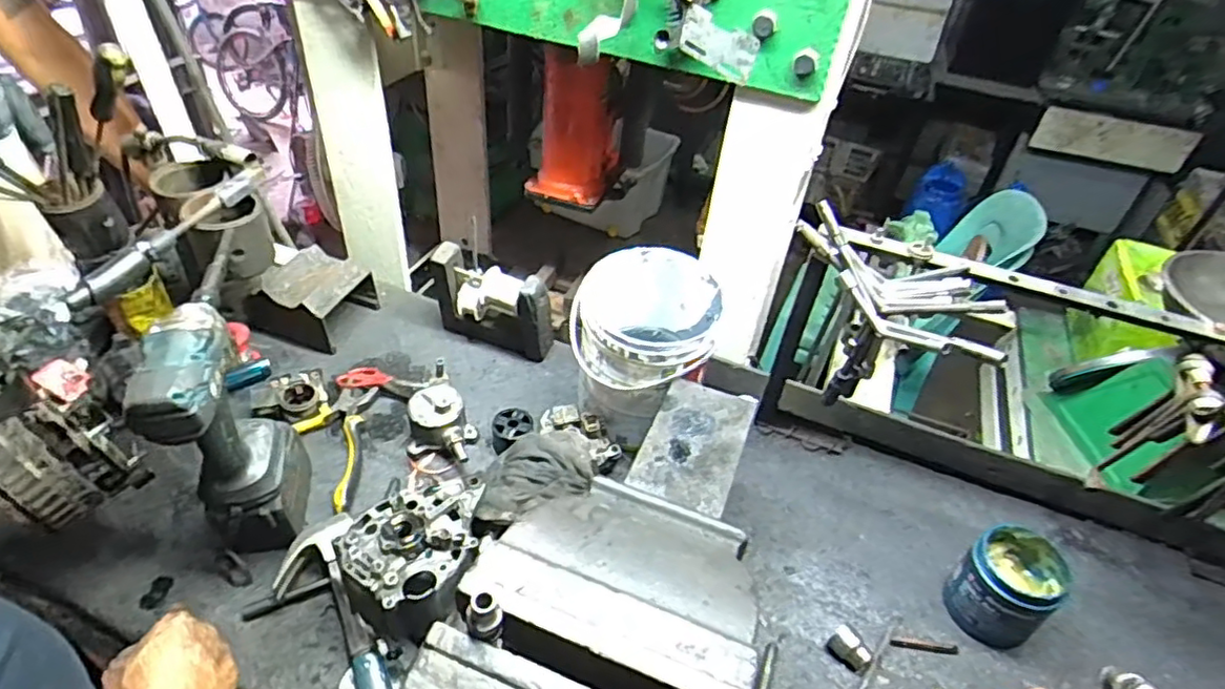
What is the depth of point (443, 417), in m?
0.828
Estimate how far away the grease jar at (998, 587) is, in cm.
72.3
